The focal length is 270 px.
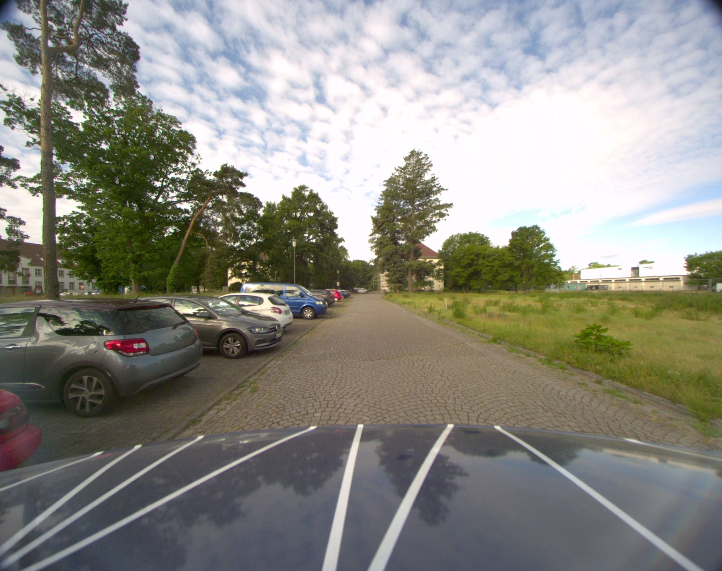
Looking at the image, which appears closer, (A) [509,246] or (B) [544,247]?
(B) [544,247]

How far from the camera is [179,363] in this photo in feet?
13.5

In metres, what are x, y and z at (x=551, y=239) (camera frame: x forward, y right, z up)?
(42.56, 30.47, 7.30)

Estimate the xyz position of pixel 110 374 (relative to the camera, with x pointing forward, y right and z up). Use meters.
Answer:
(3.23, -3.06, -1.08)

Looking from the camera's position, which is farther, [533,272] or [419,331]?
[533,272]

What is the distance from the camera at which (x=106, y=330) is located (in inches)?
140

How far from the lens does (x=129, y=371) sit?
11.0 feet

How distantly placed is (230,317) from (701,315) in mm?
17683

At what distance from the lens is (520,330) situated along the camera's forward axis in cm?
889

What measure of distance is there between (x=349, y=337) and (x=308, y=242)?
179 ft

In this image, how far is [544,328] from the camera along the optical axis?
9733 mm

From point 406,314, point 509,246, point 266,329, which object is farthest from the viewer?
point 509,246

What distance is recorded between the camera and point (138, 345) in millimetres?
3543

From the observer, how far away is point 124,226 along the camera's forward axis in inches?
1242

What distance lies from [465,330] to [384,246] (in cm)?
4599

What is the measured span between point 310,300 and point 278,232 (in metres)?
55.7

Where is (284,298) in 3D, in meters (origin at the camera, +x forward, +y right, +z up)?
(14.28, -4.11, -0.68)

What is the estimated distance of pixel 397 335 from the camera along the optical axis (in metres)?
9.33

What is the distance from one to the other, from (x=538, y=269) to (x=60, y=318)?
47324 millimetres

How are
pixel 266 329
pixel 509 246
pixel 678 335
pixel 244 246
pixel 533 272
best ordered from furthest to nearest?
1. pixel 244 246
2. pixel 509 246
3. pixel 533 272
4. pixel 678 335
5. pixel 266 329

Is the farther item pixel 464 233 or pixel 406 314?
pixel 464 233

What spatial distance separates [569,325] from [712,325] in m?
5.23

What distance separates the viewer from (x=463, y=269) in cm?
5886
